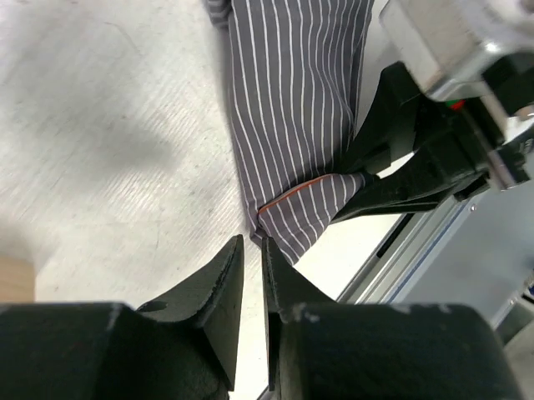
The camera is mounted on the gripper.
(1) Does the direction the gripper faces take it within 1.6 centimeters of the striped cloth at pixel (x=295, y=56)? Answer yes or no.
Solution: No
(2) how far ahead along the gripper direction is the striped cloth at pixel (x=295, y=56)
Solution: About 110 millimeters, forward only.
